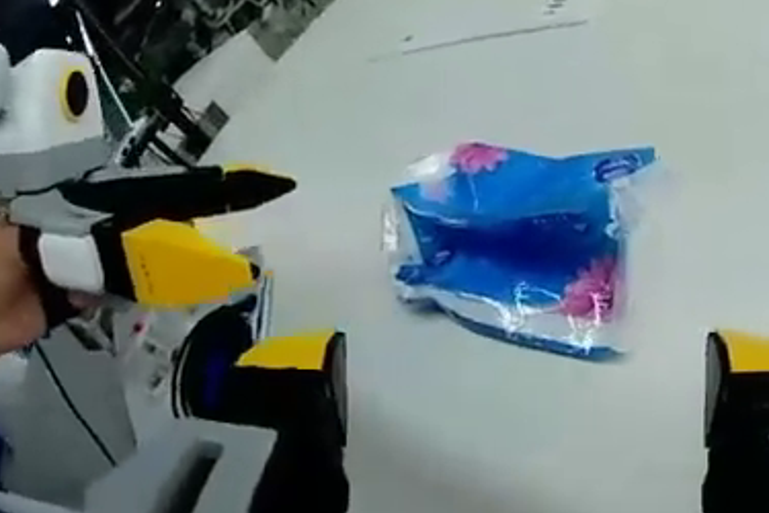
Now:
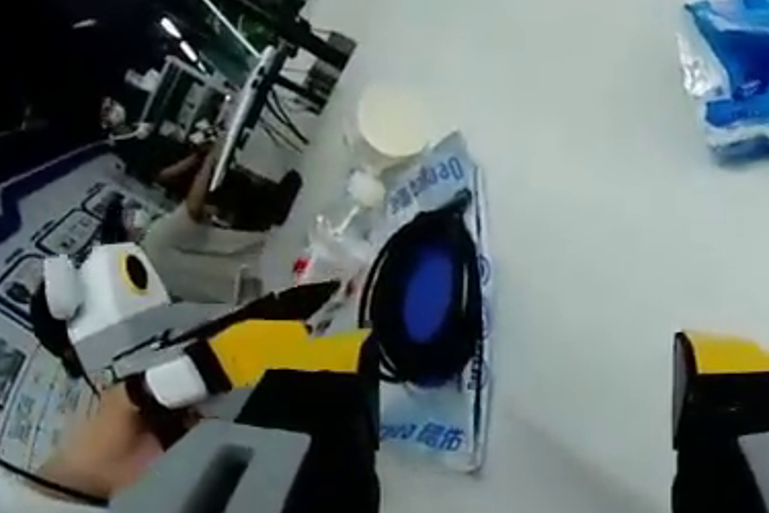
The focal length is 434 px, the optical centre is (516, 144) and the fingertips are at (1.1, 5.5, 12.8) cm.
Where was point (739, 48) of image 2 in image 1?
[430, 226]
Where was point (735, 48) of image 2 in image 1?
[427, 225]
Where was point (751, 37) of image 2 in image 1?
[433, 222]
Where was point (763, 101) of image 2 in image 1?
[443, 271]
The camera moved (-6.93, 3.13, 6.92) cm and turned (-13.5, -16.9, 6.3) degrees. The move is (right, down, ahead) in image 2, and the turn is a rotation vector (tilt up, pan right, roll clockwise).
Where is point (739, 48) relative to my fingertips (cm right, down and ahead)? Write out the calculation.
Same point in image 1: (430, 226)
Lens distortion: too large to triangulate
Estimated depth ≈ 16.1 cm
Right of the camera ≈ 9.3 cm
Down from the camera ≈ -4.0 cm
From the fingertips = (right, down, depth) - fingertips = (9.3, -4.0, 16.1) - (1.1, 5.5, 12.8) = (8.2, -9.5, 3.3) cm
Is that point where the fingertips would close? no
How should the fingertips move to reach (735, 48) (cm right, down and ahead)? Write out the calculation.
Same point in image 1: (427, 225)
Lens distortion: too large to triangulate
Estimated depth ≈ 16.3 cm
Right of the camera ≈ 9.2 cm
Down from the camera ≈ -4.1 cm
From the fingertips = (right, down, depth) - fingertips = (9.2, -4.1, 16.3) - (1.1, 5.5, 12.8) = (8.1, -9.6, 3.5) cm
Is that point where the fingertips would close? no
